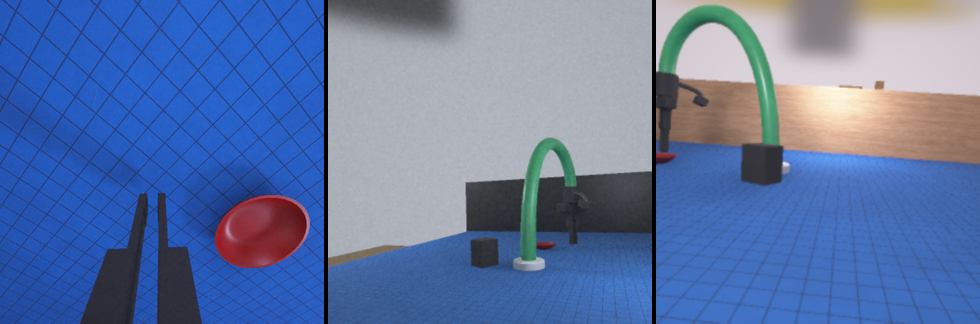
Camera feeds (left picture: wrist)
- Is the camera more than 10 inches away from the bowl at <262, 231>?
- no
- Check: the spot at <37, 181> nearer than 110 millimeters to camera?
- no
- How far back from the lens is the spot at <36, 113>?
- About 14.7 centimeters.
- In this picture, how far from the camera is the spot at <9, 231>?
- Depth: 19.3 centimeters.
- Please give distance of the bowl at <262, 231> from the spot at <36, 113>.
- About 26.0 centimeters, straight-line.
